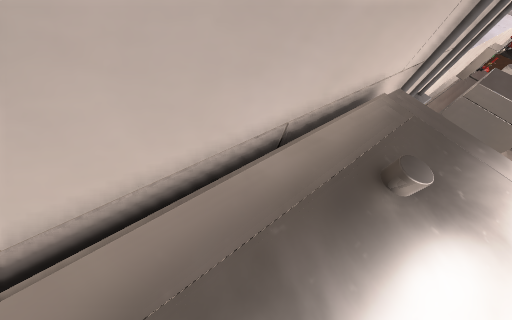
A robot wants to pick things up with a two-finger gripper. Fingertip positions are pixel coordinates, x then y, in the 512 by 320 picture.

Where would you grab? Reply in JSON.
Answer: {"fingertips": [[380, 159], [422, 201]]}

